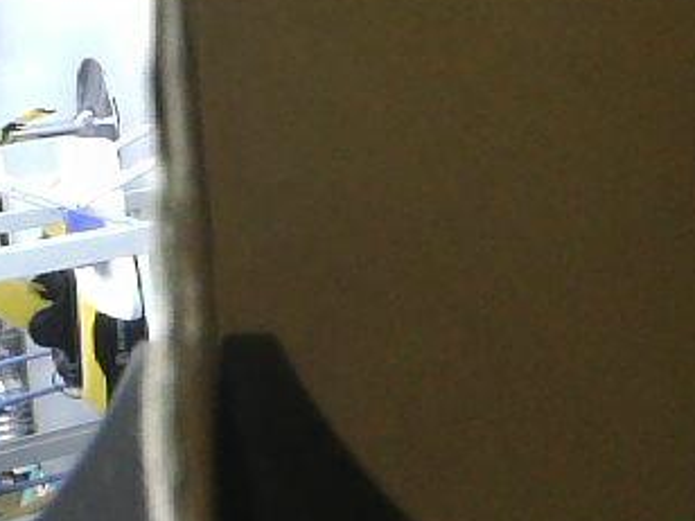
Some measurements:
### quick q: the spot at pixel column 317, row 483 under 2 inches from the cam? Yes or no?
no

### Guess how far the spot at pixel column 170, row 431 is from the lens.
3.8 inches

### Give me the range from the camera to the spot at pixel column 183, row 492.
3.5 inches

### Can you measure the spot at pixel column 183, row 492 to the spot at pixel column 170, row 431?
0.3 inches

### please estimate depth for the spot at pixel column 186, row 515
3.4 inches

